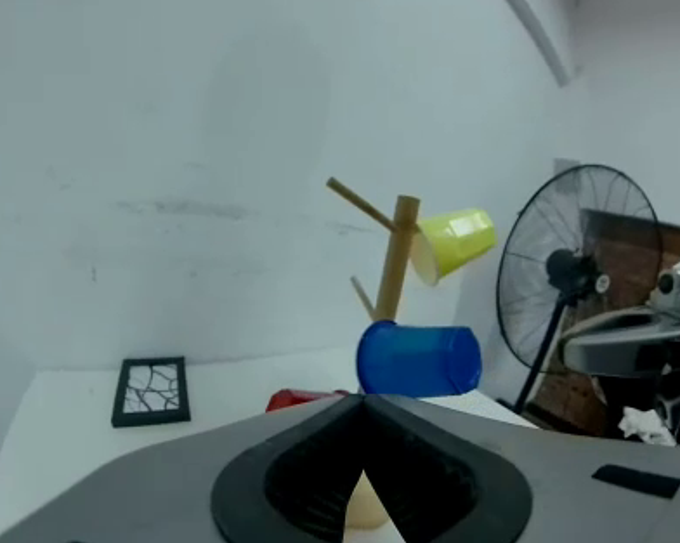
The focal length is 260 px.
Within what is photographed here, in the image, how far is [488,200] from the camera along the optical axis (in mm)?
826

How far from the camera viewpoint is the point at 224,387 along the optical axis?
41.5 centimetres

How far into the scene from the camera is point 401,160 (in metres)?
0.59

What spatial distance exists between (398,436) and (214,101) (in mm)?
490

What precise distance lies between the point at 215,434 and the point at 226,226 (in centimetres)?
41.4

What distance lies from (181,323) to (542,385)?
210.7 cm

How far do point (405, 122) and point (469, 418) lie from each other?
64.1 cm

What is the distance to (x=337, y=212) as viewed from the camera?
53.7 cm

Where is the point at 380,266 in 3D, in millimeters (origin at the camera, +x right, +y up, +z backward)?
(100, 13, -635)

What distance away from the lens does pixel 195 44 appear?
1.024 ft

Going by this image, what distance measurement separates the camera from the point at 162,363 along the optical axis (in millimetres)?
411

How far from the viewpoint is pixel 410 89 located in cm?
54.1

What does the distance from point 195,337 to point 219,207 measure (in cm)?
24.2

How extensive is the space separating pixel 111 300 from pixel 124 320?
0.04 meters

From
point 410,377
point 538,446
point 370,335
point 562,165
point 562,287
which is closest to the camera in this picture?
point 538,446

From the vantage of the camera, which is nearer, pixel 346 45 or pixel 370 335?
pixel 370 335

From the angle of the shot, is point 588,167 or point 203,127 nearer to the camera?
point 203,127

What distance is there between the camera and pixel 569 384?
1291 mm

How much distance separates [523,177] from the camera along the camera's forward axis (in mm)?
935

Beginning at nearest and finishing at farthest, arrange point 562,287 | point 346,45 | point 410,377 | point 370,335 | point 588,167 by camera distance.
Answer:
point 410,377 < point 370,335 < point 346,45 < point 588,167 < point 562,287

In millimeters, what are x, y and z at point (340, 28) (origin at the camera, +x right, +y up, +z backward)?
(-5, 493, -417)

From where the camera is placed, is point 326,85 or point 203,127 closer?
point 203,127

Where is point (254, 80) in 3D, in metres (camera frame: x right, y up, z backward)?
(-0.150, 0.326, -0.380)
